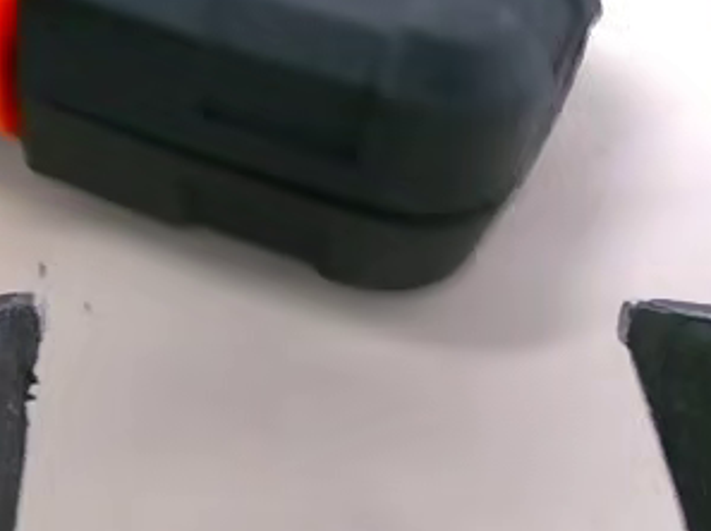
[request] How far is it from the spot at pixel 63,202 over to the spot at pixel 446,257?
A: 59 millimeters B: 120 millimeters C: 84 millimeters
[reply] C
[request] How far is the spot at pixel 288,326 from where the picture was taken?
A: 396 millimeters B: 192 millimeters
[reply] B
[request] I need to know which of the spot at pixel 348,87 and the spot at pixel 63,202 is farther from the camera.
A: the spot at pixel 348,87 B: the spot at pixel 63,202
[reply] B
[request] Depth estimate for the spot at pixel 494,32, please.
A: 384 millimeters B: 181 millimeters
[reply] B
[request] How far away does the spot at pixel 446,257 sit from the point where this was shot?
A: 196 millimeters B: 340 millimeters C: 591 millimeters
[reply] A
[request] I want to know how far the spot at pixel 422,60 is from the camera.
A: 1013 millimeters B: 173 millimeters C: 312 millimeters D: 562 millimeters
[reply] B
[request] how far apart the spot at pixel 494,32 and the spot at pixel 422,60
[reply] 18 millimeters
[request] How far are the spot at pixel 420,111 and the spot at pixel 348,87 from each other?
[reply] 13 millimeters
